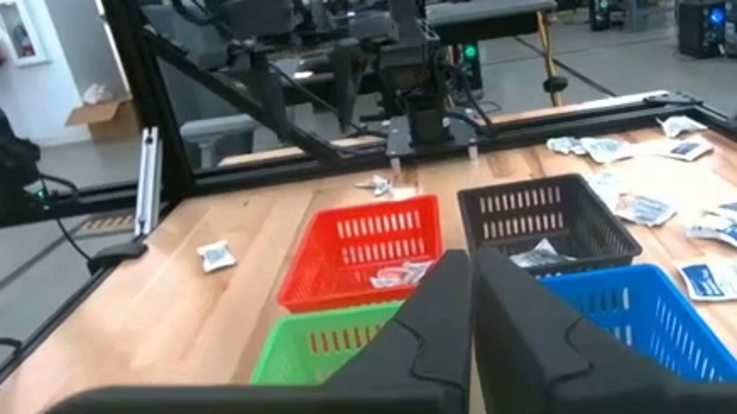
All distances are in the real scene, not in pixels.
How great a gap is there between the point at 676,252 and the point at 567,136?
34.3cm

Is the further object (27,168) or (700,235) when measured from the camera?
(27,168)

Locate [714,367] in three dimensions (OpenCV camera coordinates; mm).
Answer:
(171, 80, 258)

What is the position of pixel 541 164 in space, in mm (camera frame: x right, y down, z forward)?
(219, -53, 671)

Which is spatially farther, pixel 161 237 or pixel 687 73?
pixel 687 73

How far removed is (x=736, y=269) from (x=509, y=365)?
1.343 feet

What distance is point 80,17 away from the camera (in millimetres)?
3872

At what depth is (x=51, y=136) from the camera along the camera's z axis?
154.42 inches

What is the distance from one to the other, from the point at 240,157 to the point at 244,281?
14.81 inches

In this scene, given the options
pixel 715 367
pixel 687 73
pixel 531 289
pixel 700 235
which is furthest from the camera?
pixel 687 73

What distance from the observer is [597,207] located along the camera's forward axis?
0.427 m

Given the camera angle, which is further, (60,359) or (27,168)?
(27,168)

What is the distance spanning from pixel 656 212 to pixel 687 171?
11.6 centimetres

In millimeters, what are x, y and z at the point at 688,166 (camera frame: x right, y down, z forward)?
(360, -45, 579)

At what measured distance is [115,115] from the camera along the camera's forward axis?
3835 millimetres

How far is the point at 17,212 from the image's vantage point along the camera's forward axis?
72.9 cm

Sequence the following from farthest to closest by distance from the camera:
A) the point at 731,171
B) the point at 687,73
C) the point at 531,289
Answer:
the point at 687,73 → the point at 731,171 → the point at 531,289

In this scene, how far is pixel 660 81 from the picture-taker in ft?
9.503

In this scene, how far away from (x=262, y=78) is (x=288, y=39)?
0.147ft

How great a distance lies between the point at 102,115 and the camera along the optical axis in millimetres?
3780

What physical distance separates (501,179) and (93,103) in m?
3.883

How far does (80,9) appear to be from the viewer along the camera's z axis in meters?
3.873

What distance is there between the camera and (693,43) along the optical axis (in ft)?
10.644
